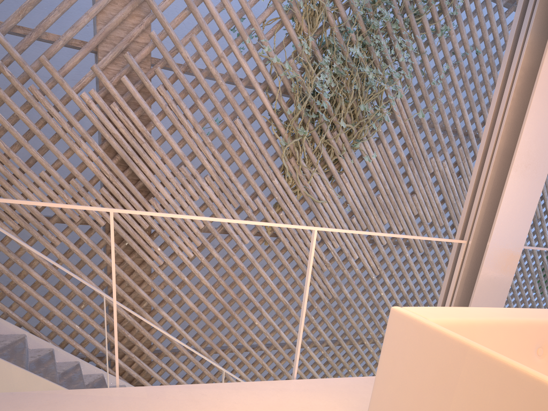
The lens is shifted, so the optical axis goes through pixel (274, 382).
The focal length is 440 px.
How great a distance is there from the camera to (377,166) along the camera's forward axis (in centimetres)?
286

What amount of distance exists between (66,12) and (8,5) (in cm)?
36

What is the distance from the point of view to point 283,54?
360 cm

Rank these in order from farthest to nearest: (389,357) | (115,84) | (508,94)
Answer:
1. (115,84)
2. (508,94)
3. (389,357)

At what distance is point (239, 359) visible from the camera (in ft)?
15.2

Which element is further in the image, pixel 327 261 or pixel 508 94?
pixel 327 261

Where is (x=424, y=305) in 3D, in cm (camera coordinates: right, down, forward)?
(125, -64, 366)

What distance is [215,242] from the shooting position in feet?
13.3

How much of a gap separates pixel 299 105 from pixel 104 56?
1.01 m

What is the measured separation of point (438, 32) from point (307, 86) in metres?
1.01

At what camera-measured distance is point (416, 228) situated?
321 cm

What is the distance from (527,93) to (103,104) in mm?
1809

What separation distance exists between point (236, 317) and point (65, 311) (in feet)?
6.19

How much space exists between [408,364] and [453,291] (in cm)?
69

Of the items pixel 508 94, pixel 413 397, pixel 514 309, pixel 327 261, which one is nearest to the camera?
pixel 413 397

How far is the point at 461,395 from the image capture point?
2.85 feet

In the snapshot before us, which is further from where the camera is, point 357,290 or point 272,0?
point 357,290

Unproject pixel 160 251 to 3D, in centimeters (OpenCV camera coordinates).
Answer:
(-64, -74, 248)

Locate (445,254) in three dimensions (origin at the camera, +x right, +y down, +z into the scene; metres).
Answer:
(1.37, -1.03, 3.53)

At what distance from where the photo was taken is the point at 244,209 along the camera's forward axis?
2602 mm

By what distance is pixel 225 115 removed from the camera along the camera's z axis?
2.34 meters

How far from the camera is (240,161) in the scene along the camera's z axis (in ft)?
8.12

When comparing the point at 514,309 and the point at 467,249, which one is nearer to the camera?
the point at 514,309
